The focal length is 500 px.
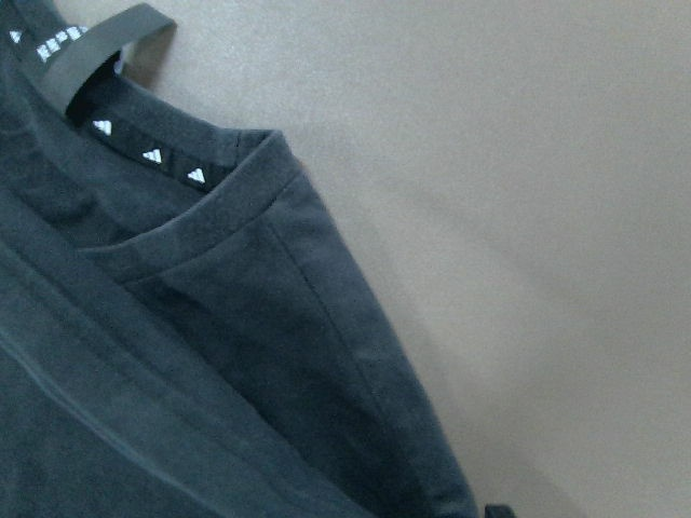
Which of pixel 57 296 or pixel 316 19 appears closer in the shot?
pixel 57 296

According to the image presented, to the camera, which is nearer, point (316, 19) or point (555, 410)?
point (555, 410)

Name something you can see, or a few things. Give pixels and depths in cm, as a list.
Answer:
- collar [162,168]: 17.8 cm

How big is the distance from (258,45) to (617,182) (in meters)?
0.134

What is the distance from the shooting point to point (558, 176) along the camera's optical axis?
0.167m

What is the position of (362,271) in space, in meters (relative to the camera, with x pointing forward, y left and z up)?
(0.170, -0.005, -0.005)

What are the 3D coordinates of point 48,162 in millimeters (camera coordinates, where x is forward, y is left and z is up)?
(183, 110, 35)

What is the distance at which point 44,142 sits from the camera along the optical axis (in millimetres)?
184

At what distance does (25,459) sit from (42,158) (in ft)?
0.349

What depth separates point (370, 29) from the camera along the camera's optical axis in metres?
0.180

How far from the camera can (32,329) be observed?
15.9cm

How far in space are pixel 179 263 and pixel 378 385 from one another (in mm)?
78

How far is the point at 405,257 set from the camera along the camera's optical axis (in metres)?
0.169

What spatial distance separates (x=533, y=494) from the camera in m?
0.157

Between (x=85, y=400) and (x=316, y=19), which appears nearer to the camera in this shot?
(x=85, y=400)

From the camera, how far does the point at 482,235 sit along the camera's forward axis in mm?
167

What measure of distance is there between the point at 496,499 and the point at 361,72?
15.0 cm

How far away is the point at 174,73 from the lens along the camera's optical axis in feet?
0.612
